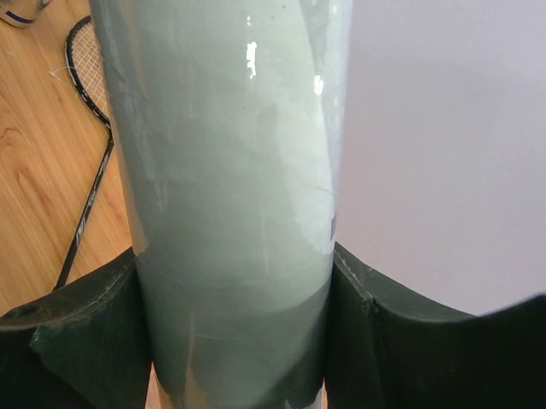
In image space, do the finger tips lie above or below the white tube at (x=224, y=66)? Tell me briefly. In the 2D image, the finger tips are below the white tube at (x=224, y=66).
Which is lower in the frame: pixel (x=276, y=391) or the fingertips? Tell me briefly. In the frame, pixel (x=276, y=391) appears lower than the fingertips.
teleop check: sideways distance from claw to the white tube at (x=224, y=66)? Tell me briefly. Something like 0.004 m right.
